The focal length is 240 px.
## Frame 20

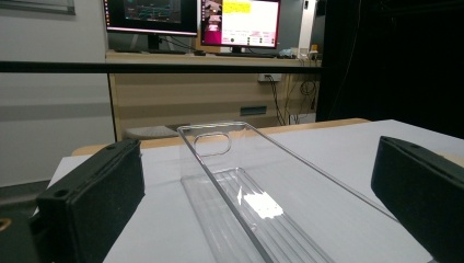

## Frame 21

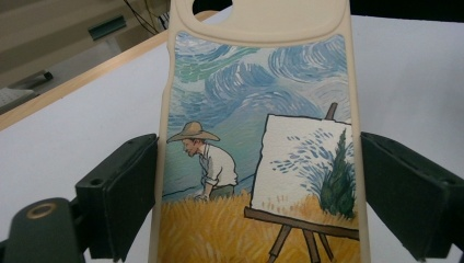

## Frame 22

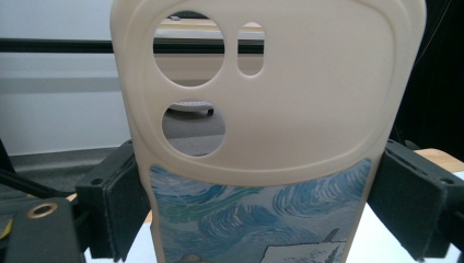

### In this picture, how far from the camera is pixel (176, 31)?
about 44.5 inches

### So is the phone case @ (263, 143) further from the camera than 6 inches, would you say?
no

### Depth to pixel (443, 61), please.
about 45.7 inches

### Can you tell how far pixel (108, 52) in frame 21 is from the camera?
about 79.0 inches

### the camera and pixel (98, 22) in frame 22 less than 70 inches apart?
yes

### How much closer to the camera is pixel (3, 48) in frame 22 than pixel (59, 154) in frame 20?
19.3 inches

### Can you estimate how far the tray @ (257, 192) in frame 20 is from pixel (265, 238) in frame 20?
about 3.0 inches

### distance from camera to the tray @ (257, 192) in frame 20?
about 11.9 inches

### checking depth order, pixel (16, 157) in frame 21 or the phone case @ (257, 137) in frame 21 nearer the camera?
the phone case @ (257, 137) in frame 21

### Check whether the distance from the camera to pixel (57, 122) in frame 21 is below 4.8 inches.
no

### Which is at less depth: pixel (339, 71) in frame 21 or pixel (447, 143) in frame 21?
pixel (339, 71) in frame 21

